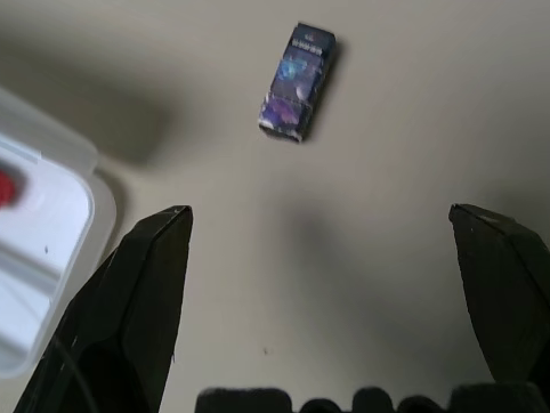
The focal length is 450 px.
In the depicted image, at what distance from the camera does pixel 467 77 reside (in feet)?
0.53

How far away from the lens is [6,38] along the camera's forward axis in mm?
200

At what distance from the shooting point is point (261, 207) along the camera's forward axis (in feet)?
0.57

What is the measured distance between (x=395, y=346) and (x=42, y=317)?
0.14 metres

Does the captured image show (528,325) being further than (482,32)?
No

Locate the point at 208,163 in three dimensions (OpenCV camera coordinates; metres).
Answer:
(-0.027, -0.017, 0.181)

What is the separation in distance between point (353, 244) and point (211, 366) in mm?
72

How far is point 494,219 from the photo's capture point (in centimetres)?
10.3

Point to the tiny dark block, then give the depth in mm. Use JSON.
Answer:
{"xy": [299, 80], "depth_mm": 162}

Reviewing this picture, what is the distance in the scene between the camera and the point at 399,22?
16.8 cm

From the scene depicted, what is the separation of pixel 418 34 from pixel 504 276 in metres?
0.11

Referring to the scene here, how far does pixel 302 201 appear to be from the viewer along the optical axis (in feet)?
0.56

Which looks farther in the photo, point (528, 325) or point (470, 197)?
point (470, 197)

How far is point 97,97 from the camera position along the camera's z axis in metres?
0.19

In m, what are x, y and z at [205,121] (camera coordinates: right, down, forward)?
(-0.028, -0.034, 0.183)

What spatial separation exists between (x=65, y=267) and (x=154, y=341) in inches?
4.50

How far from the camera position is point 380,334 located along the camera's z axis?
16.4 centimetres

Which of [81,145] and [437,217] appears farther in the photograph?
[81,145]
